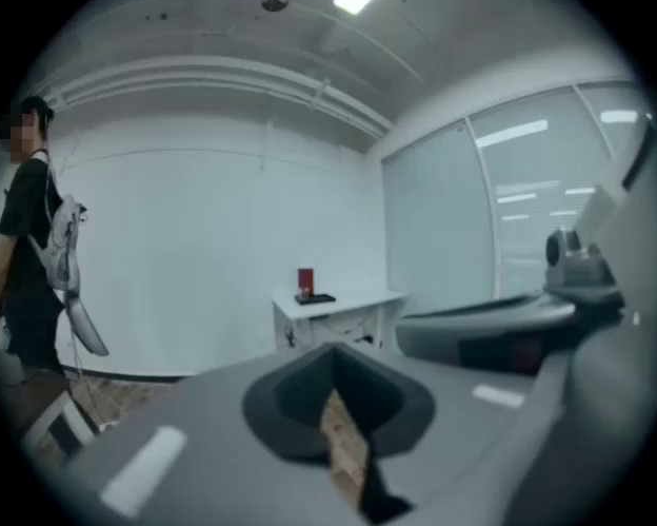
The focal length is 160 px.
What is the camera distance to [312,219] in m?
1.581

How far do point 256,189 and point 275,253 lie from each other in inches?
24.38

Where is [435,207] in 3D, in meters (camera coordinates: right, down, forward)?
(0.944, -0.499, 1.205)

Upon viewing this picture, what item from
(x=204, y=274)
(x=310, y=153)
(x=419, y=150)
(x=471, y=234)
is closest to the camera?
(x=471, y=234)

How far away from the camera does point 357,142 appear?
6.251 feet

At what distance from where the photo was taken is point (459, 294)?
1034mm

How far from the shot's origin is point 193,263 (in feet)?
3.467

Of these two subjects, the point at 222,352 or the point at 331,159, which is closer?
the point at 222,352

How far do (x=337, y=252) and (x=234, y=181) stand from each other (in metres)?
1.232

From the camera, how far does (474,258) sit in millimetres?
940

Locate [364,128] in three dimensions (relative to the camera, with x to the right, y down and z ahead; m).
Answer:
(0.424, -1.605, 1.526)

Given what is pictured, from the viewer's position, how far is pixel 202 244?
1.094m

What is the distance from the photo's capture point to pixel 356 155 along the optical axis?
188.8cm

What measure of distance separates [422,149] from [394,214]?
74.1 cm

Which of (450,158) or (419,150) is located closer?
(450,158)

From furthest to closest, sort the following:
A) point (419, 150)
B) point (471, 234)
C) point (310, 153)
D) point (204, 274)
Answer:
1. point (310, 153)
2. point (419, 150)
3. point (204, 274)
4. point (471, 234)

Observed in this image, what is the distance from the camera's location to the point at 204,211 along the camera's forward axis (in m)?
1.092

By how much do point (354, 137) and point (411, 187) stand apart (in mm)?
1207

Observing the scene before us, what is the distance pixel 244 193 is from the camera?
4.116 feet

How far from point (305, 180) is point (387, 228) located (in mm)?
1031

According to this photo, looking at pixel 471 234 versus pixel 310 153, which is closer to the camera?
pixel 471 234

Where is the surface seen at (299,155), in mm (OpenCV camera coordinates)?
(-312, -1151, 1499)

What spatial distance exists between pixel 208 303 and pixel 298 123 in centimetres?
207.0
